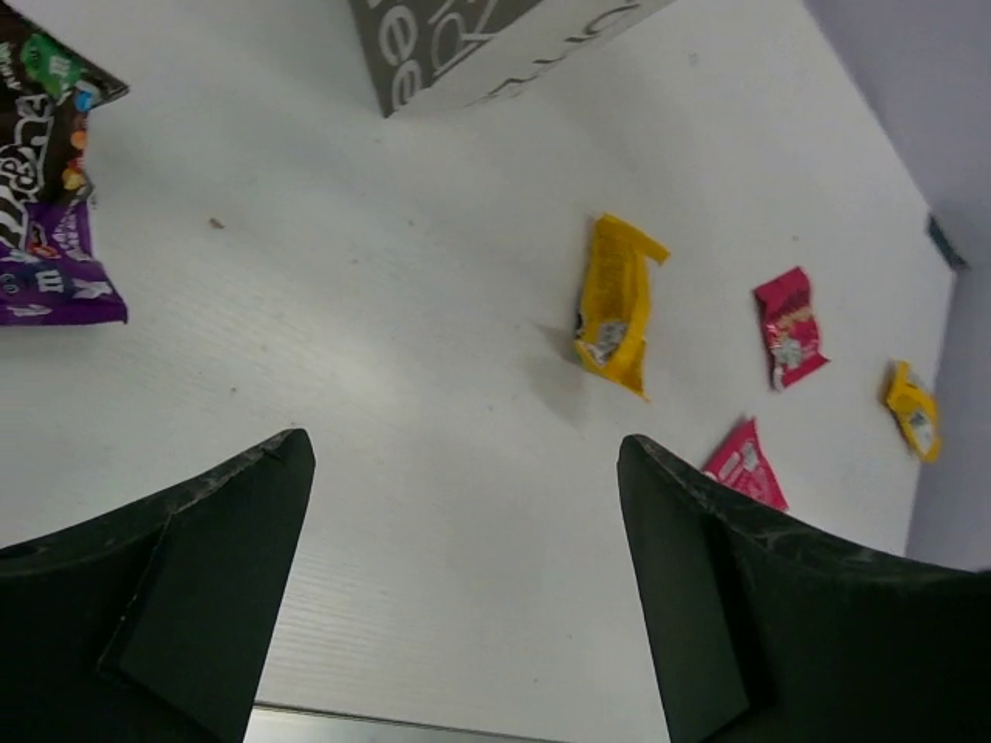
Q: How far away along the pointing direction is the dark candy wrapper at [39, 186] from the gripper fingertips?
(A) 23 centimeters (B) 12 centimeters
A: B
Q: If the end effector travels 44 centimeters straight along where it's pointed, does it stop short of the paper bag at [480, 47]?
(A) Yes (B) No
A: B
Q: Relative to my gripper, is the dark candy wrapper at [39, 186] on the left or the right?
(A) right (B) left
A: B
